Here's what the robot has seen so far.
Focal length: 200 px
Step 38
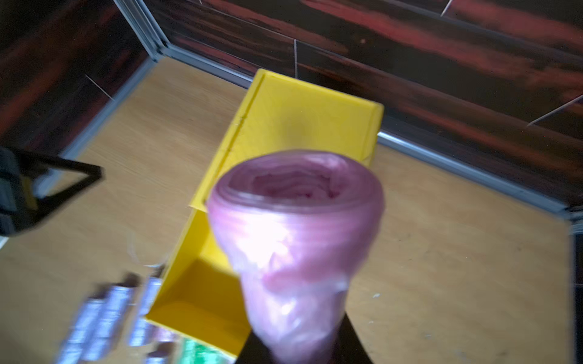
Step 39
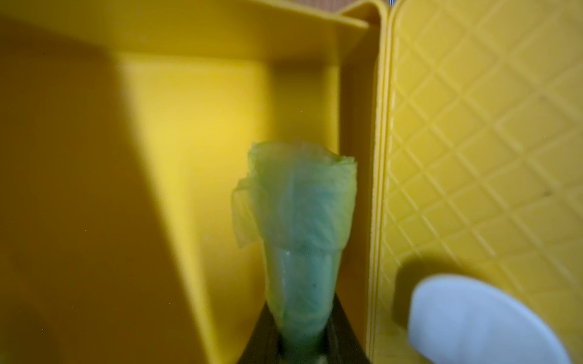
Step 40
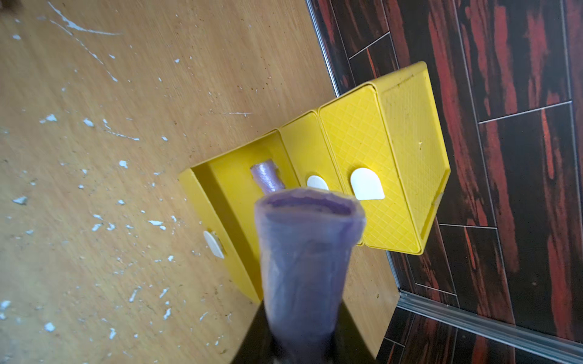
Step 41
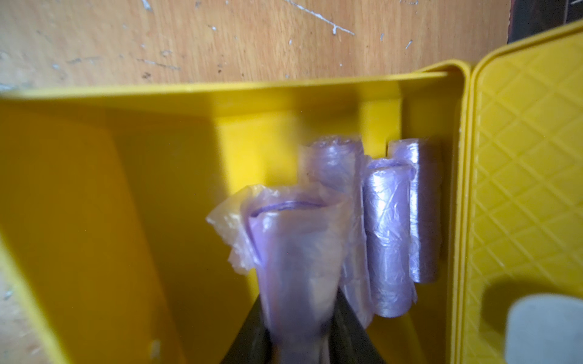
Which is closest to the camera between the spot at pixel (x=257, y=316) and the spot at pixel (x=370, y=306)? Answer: the spot at pixel (x=257, y=316)
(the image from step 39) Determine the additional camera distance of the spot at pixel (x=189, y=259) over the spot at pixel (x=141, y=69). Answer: around 0.029 m
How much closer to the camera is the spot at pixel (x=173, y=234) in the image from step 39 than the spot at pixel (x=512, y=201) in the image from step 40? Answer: 0.309 m
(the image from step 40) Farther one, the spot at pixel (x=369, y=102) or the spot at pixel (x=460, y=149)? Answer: the spot at pixel (x=460, y=149)
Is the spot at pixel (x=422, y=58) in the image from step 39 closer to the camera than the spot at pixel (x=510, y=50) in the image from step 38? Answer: yes
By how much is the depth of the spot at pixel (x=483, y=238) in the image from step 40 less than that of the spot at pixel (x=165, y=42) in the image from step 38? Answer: 0.128 m
